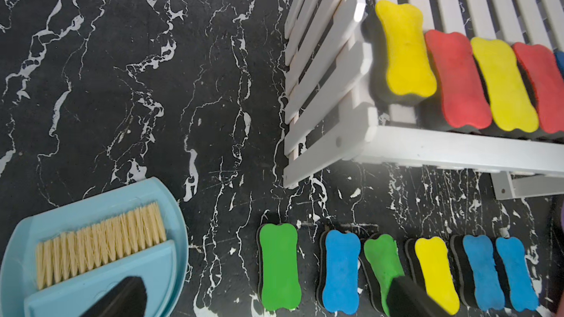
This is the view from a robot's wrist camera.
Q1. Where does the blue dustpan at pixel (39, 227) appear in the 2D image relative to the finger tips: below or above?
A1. The blue dustpan at pixel (39, 227) appears above the finger tips in the 2D image.

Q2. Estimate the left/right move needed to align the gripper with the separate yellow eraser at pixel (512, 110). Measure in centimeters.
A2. With respect to the gripper tips, the lateral displacement of the separate yellow eraser at pixel (512, 110) is 16.5 centimeters to the right.

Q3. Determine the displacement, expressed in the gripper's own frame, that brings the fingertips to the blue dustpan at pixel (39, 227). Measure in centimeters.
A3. Using the gripper's own axes, the move from the fingertips to the blue dustpan at pixel (39, 227) is 20.7 centimeters to the left, 8.0 centimeters down and 11.4 centimeters forward.

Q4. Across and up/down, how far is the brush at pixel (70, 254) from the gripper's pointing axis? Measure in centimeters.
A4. The sideways and vertical offset from the gripper's axis to the brush at pixel (70, 254) is 17.5 centimeters to the left and 9.6 centimeters down.

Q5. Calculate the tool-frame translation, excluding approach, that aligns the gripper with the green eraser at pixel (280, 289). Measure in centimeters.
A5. In the tool frame, pointing the fingers straight at the green eraser at pixel (280, 289) calls for a shift of 1.1 centimeters to the right and 13.6 centimeters down.

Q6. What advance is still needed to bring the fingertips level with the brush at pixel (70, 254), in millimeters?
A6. Measured along the approach axis, the fingertips are short of the brush at pixel (70, 254) by 100 millimeters.

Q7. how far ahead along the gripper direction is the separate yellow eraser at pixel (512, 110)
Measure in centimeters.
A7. The remaining forward travel before the fingers are even with the separate yellow eraser at pixel (512, 110) is 10.2 centimeters.

